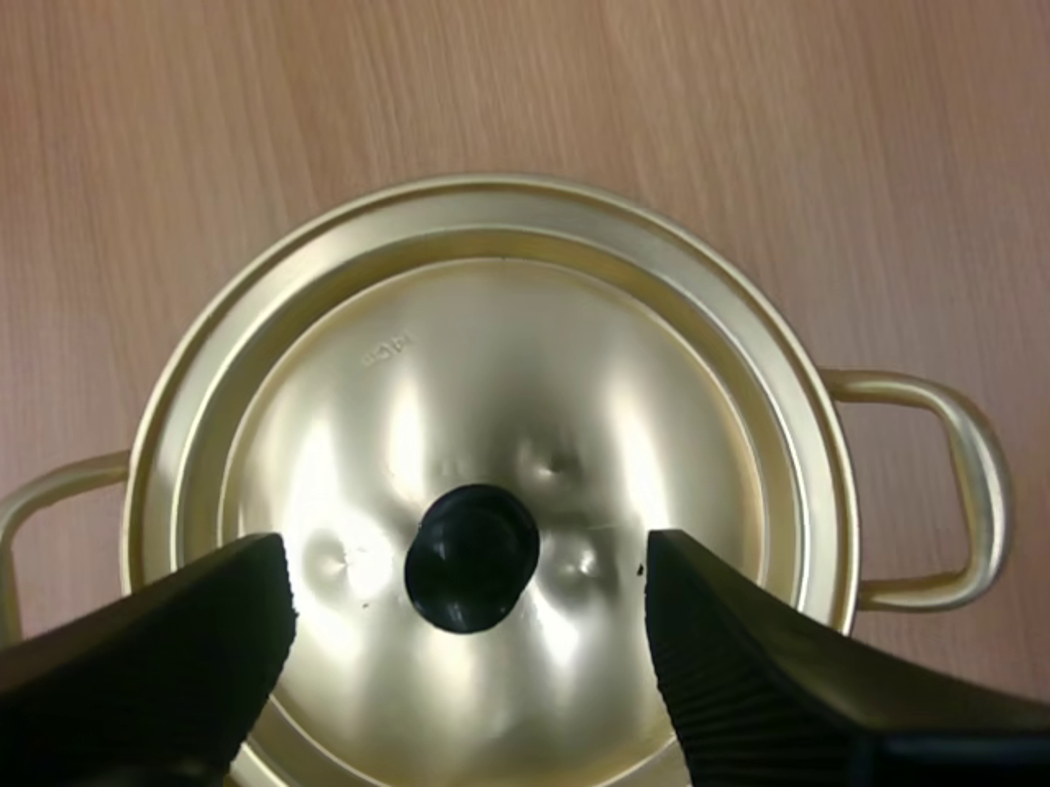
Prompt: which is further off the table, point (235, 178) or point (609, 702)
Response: point (609, 702)

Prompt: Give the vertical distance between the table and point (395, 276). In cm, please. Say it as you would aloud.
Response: six centimetres

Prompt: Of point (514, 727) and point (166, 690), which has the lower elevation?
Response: point (514, 727)

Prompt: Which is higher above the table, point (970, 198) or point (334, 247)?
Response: point (334, 247)

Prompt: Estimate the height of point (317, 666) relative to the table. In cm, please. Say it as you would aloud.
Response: six centimetres

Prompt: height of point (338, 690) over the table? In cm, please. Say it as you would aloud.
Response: six centimetres

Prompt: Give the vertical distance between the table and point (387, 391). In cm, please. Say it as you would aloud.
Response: six centimetres

